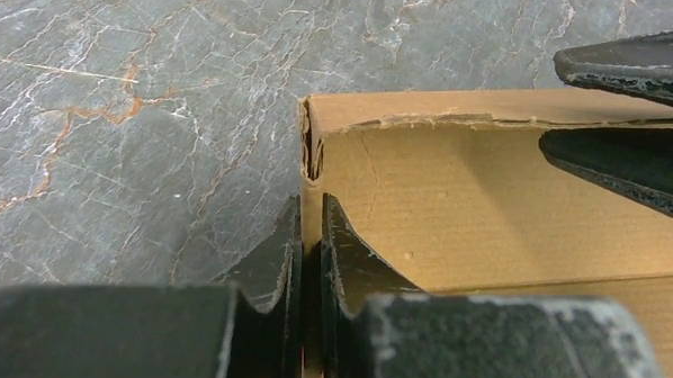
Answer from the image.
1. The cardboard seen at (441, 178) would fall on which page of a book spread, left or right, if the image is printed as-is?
right
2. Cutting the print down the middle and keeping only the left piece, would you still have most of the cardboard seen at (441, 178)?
no
